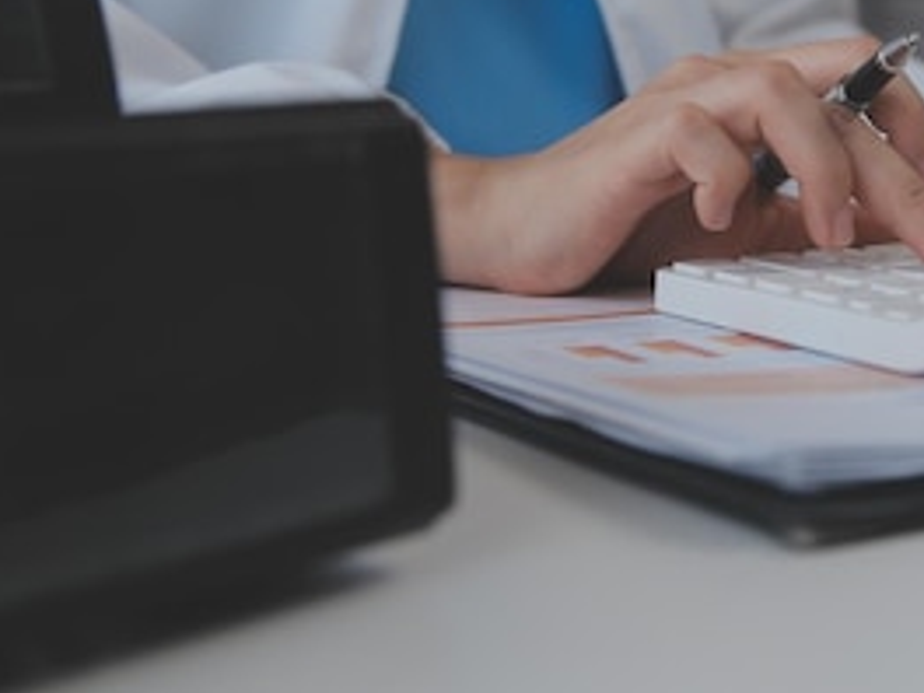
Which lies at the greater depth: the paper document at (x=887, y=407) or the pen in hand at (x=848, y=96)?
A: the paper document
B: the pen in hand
B: the pen in hand

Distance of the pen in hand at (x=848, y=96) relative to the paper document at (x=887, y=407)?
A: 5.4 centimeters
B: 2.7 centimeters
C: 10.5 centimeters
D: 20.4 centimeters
D: 20.4 centimeters

